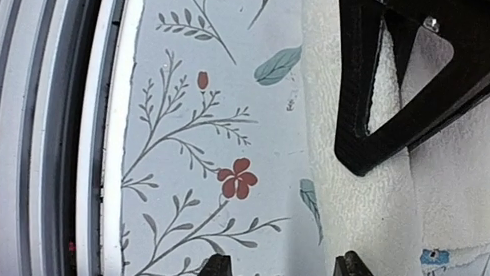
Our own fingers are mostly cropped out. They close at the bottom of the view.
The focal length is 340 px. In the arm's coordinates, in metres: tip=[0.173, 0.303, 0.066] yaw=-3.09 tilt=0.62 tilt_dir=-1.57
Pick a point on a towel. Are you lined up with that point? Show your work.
Towel: at (471, 190)
Going straight down, the gripper lands at: (278, 228)
Offset right in the image ≈ 0.092 m
Offset up in the image ≈ 0.012 m
Image right, in the arm's axes = (cos(yaw), sin(yaw)) = (cos(-3.09), sin(-3.09)) = (-0.999, -0.052)
Image up, in the arm's axes = (-sin(yaw), cos(yaw)) = (0.052, -0.999)
Move = offset right · image right + offset up · image up = 0.092 · (-0.999, -0.052) + 0.012 · (0.052, -0.999) = (-0.091, -0.017) m
Target = tip + move = (0.173, 0.303) + (-0.091, -0.017) = (0.082, 0.286) m
Distance to move = √((-0.091)² + (-0.017)²) = 0.093 m
Lined up (within 0.02 m)? 0.093 ≥ 0.02, so no
